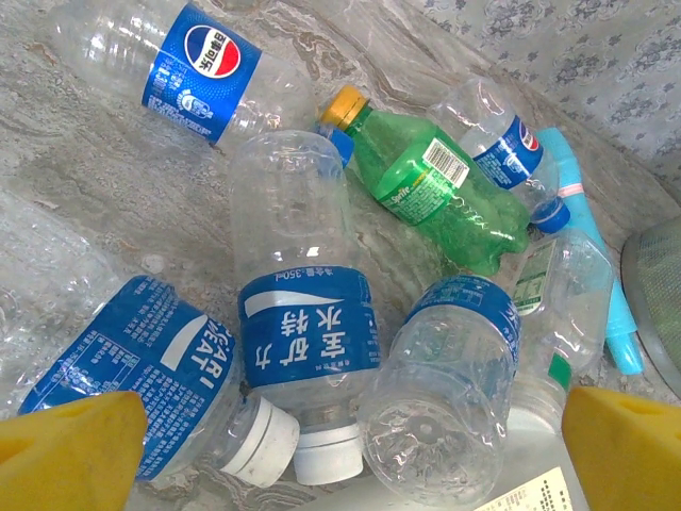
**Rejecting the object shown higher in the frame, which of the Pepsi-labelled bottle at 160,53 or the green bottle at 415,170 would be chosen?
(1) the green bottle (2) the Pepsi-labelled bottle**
(1)

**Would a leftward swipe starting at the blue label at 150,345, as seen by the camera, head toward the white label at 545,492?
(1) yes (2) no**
(2)

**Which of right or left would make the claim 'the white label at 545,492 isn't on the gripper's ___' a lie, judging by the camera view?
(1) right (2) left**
(1)

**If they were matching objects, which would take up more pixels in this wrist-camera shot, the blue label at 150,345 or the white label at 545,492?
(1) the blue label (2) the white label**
(1)

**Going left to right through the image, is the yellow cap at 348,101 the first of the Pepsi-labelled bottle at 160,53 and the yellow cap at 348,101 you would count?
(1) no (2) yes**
(1)

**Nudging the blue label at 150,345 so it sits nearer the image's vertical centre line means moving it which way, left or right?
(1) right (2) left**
(1)

